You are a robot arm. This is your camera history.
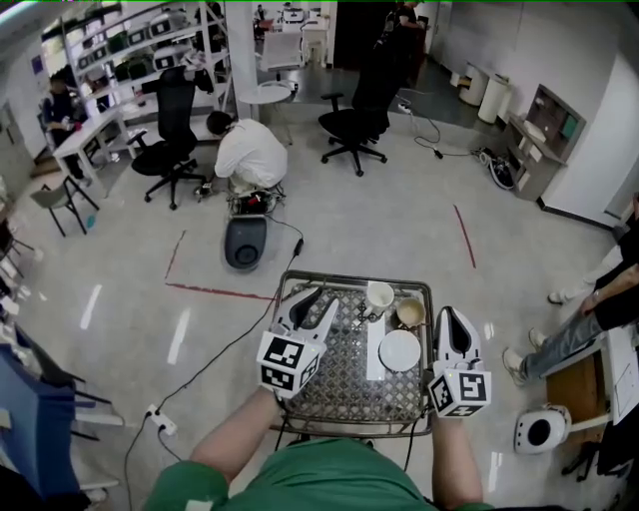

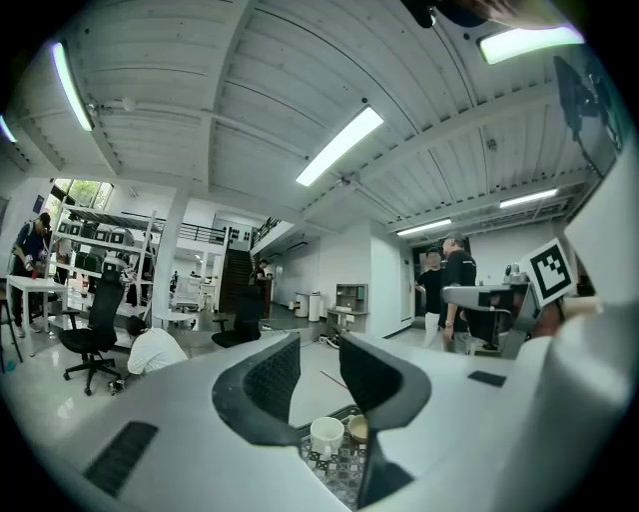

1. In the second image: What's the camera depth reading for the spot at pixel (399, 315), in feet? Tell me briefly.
Approximately 11.7ft.
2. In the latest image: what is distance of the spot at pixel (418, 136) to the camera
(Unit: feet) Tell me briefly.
4.1ft from the camera.
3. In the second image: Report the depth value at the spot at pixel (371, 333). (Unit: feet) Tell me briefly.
9.4ft or so.
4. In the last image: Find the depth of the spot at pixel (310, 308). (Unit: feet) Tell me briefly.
The depth is 13.0ft.
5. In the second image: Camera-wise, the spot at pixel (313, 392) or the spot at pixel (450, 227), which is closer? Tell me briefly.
Should be the spot at pixel (313, 392).
